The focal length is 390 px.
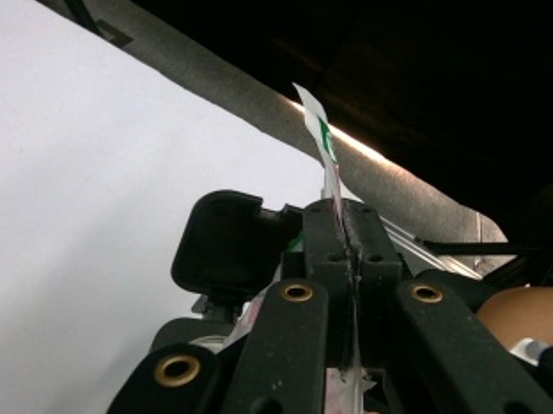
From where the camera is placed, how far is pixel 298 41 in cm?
128.3

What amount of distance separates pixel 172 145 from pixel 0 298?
0.656 ft

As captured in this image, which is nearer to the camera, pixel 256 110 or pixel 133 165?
pixel 133 165

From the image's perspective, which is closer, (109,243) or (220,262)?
(220,262)

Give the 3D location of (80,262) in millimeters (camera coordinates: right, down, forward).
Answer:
(-149, 43, 304)

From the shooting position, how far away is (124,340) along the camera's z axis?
0.284 meters

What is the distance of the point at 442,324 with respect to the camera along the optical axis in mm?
61

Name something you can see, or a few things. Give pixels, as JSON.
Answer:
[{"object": "pouch", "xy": [323, 135]}]

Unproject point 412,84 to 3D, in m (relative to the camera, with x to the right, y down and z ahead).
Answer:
(0.444, -0.403, 1.227)

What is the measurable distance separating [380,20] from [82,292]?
1.121 meters

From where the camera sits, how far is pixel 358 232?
0.309 ft

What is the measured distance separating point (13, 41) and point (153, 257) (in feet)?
0.901

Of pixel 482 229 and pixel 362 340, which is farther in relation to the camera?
pixel 482 229

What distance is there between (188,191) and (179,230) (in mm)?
46

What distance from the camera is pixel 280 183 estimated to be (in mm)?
435

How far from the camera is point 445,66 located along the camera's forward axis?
1135 mm

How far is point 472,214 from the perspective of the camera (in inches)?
68.36

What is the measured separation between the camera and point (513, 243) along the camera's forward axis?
1.363m
